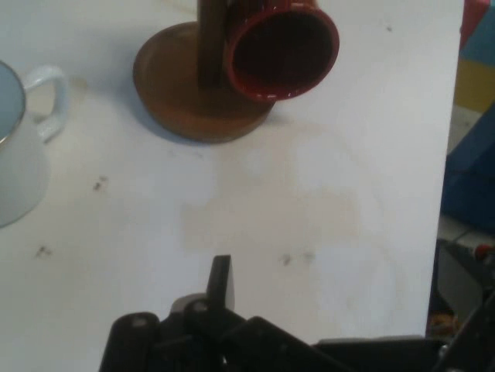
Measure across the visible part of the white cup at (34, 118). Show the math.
Actual size ≈ 11.0 cm
Edges: (34, 70), (34, 207)
Size in the image = 207 − 70 = 137 px
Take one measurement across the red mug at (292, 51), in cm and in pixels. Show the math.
Actual size ≈ 9.4 cm
Edges: (226, 51), (337, 51)
Size in the image = 337 − 226 = 111 px
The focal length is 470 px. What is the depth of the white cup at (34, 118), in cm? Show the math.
Distance from the camera = focal length × actual size / size in the image = 470 × 11.0 / 137 = 37.7 cm
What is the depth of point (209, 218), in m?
0.401
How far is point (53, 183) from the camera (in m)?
0.400
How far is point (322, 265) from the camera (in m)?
0.391
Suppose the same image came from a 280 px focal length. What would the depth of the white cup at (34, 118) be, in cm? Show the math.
Distance from the camera = focal length × actual size / size in the image = 280 × 11.0 / 137 = 22.5 cm
